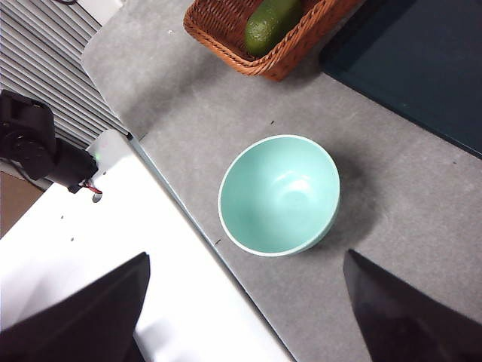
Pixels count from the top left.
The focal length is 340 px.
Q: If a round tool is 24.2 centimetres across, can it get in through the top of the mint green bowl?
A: nope
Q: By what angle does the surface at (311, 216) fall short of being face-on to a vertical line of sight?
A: 8°
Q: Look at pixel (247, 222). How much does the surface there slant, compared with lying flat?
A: 64°
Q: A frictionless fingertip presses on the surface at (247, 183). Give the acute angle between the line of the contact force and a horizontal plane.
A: 21°
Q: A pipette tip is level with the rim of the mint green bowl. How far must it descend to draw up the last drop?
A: 5.3 centimetres
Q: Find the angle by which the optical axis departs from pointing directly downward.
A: 36°
